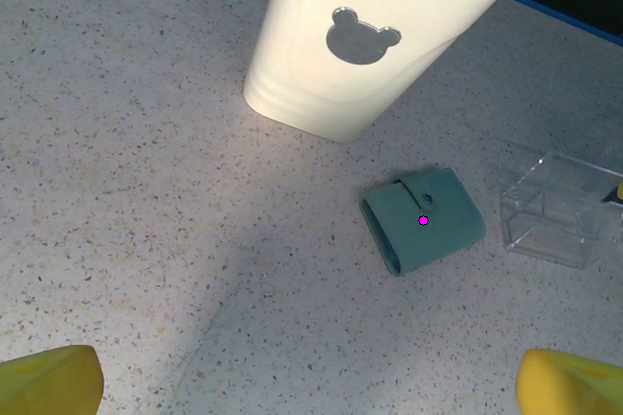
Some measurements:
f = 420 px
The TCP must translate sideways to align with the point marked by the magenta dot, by 3.9 in to the right.
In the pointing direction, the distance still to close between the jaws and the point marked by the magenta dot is 10.1 in.
